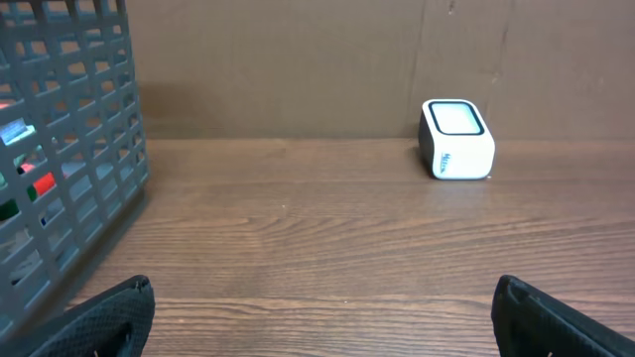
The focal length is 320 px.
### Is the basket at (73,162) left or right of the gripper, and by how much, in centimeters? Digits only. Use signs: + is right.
-21.2

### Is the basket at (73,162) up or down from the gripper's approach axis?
down

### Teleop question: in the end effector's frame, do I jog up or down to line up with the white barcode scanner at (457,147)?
down

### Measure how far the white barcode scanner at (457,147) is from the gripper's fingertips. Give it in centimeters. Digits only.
42.4

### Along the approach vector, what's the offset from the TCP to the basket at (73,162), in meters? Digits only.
0.184

